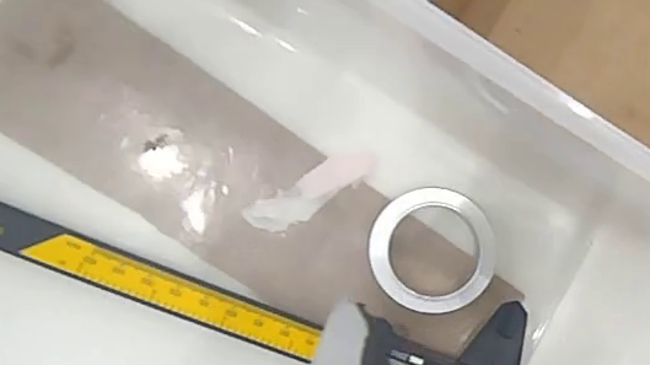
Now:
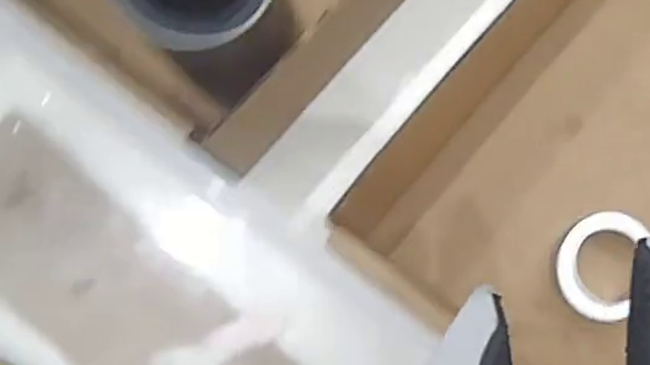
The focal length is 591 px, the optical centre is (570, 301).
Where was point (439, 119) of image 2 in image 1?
out of view
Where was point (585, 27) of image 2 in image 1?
out of view
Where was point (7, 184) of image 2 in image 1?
[48, 41]
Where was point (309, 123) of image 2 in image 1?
out of view
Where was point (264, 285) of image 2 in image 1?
[345, 120]
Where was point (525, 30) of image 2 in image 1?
out of view
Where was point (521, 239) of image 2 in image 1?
[601, 40]
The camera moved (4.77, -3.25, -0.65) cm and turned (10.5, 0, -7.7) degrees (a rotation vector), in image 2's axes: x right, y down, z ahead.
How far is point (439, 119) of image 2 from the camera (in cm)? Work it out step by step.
Same point in image 1: out of view, so can't triangulate
Depth ≈ 23.2 cm
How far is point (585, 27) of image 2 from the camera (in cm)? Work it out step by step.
Same point in image 1: out of view, so can't triangulate
Depth ≈ 28.1 cm
